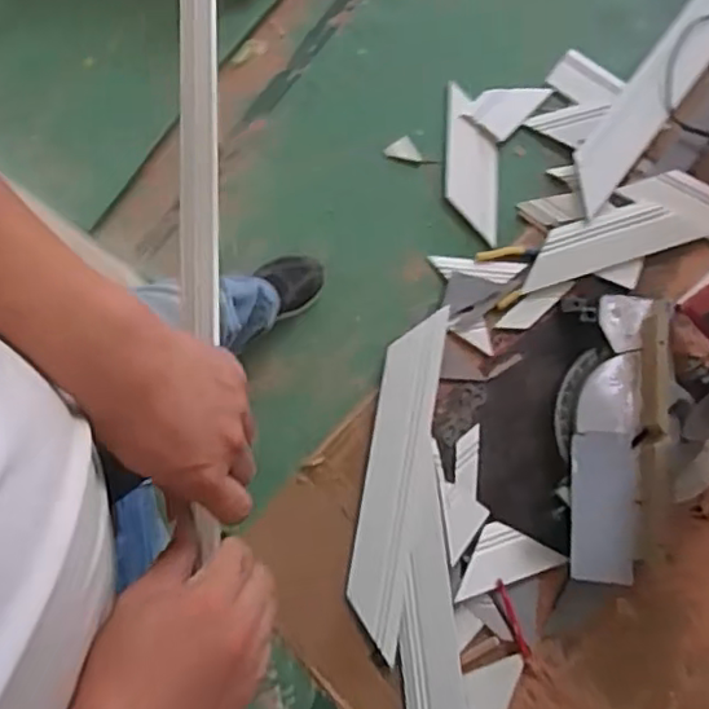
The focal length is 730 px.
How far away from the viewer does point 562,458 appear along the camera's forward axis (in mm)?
1314

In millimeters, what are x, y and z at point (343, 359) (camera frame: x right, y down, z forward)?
(-21, 5, 1373)

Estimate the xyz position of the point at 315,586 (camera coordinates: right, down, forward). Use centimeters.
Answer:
(-6.9, 39.2, 131.6)

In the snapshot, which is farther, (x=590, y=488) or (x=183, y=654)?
(x=590, y=488)

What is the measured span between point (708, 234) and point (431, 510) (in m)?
0.732

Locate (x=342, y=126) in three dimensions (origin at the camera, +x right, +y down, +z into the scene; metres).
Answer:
(-0.025, -0.462, 1.433)

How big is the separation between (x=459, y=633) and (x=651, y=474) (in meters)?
0.425

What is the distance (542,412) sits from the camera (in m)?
1.337

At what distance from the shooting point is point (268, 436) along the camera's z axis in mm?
1370

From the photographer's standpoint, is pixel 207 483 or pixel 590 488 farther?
pixel 590 488

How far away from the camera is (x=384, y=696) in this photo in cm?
130.2

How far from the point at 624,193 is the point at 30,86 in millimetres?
1203

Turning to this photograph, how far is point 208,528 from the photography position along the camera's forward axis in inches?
19.21

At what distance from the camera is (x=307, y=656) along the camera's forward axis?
51.71 inches

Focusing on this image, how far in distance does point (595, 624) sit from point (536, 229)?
69.8 centimetres

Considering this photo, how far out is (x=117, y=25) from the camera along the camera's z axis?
55.89 inches

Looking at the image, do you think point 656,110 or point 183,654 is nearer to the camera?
point 183,654

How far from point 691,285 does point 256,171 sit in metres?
0.849

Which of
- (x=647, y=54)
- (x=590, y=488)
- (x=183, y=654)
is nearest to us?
(x=183, y=654)

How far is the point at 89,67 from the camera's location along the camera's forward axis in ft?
4.690

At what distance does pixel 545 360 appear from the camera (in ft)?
4.435

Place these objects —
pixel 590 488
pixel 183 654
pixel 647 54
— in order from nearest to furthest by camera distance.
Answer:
pixel 183 654, pixel 590 488, pixel 647 54

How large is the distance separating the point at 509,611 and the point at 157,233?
93.5 cm
